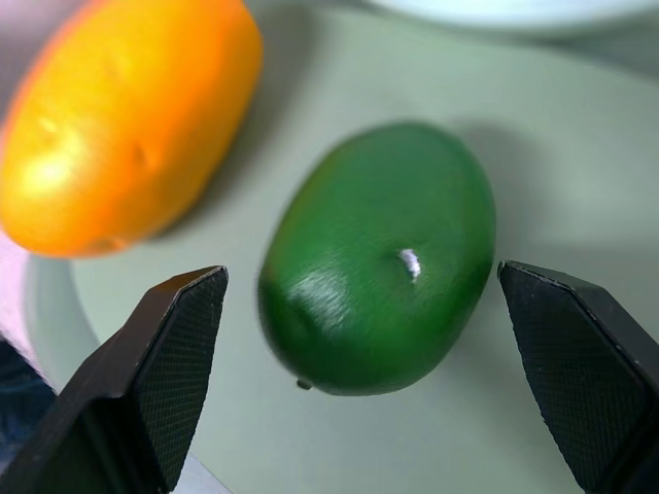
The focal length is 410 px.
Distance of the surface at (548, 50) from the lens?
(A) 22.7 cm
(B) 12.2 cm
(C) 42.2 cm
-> (B)
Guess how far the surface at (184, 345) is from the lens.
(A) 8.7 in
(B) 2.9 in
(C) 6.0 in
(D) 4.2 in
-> (B)
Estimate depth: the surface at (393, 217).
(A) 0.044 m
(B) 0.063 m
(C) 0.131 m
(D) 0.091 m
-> (D)
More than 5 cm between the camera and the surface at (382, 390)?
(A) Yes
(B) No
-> (A)
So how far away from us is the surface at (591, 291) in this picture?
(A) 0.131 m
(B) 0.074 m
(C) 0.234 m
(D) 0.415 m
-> (B)
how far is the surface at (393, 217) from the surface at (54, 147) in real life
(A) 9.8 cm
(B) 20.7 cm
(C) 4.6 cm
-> (A)
